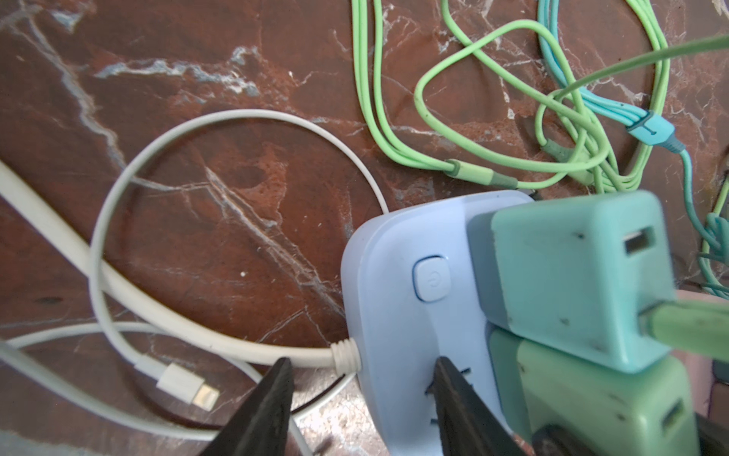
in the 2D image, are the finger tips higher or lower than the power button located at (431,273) In the 2D image, the finger tips appear lower than the power button located at (431,273).
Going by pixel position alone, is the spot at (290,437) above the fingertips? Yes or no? No.
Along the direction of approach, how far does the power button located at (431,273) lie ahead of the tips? 1.5 cm ahead.
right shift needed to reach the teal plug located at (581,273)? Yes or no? yes
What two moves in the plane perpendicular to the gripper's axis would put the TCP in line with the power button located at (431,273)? You'd move 2.6 cm right and 3.2 cm up.
